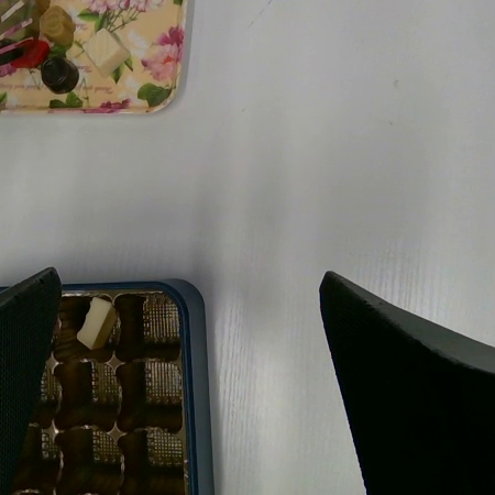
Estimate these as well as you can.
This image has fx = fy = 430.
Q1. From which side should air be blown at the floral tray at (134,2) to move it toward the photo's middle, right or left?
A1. Left

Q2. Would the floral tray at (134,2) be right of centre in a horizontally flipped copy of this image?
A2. Yes

